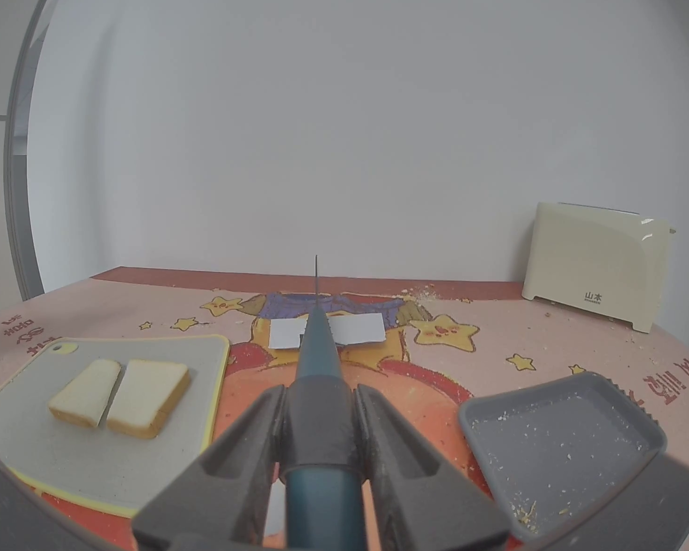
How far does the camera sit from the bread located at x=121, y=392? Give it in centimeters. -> around 13.6 centimeters
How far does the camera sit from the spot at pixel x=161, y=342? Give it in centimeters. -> around 22.7 centimeters
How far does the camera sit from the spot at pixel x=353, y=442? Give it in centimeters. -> around 6.6 centimeters
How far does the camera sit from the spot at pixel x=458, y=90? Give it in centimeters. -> around 35.0 centimeters
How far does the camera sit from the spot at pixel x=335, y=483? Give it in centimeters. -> around 5.3 centimeters
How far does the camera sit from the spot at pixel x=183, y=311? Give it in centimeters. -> around 31.2 centimeters
